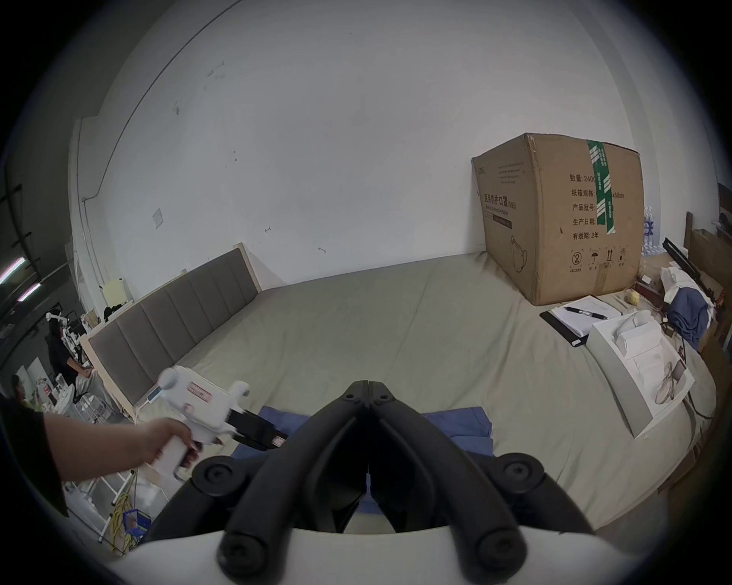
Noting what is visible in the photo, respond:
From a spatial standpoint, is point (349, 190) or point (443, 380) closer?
point (443, 380)

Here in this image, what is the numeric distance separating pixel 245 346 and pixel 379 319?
0.534 metres

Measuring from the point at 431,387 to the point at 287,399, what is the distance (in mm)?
340

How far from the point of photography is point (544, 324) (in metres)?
0.449

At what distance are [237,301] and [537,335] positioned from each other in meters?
1.502

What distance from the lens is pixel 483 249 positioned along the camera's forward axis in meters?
1.064

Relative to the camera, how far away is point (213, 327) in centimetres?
103.4

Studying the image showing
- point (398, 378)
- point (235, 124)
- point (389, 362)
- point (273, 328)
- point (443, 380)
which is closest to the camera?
point (443, 380)

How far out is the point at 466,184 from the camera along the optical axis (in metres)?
0.942

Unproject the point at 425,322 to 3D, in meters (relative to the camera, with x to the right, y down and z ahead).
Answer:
(0.178, 0.087, 0.627)

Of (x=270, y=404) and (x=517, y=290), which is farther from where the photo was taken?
(x=517, y=290)

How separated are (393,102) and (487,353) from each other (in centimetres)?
118.6

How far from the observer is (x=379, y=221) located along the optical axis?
112.4 centimetres

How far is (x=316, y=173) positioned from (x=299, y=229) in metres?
0.349

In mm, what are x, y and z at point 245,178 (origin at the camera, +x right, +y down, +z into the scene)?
(-780, -748, 1145)

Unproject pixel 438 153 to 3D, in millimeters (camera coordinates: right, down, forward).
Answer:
(365, -699, 905)

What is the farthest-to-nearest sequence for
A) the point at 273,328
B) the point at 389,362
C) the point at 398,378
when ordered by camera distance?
the point at 273,328 → the point at 389,362 → the point at 398,378

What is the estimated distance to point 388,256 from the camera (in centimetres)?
119.9

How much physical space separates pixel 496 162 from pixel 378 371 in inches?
31.59

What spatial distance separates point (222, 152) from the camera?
1081 mm

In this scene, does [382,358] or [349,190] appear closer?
[382,358]

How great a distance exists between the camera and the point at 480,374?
39.6 cm

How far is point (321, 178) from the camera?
1074 millimetres
